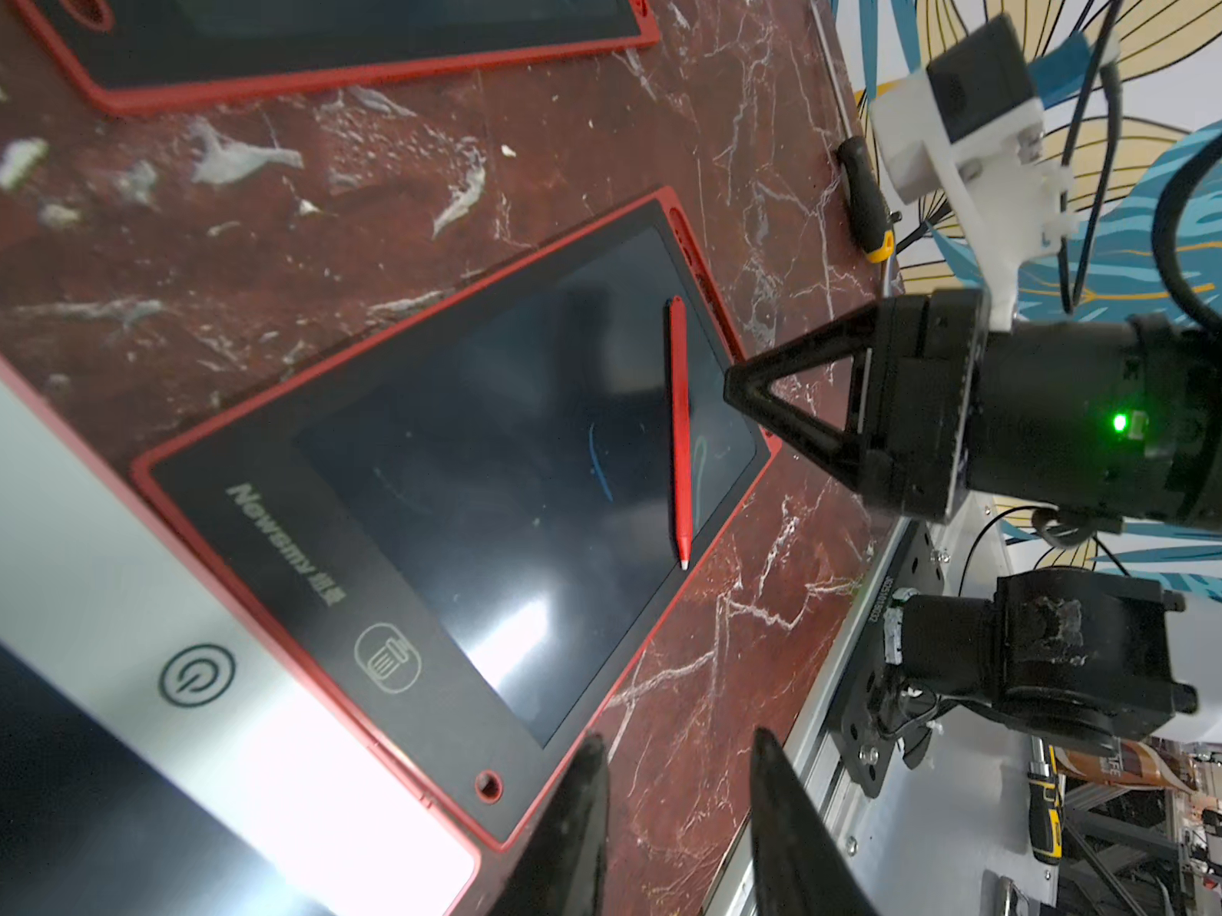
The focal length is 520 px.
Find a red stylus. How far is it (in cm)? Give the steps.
Position in the image: (676, 305)
Edges: (677, 297), (685, 569)
Apparent size = sqrt((685 - 677)^2 + (569 - 297)^2) = 272 px
True size ≈ 12.1 cm
Distance = focal length * true size / apparent size = 520 * 12.1 / 272 = 23.1 cm
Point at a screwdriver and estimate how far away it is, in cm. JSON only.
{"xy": [871, 222], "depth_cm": 39.4}
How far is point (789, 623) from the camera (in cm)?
29.9
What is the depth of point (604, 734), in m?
0.20
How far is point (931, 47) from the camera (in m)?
0.45
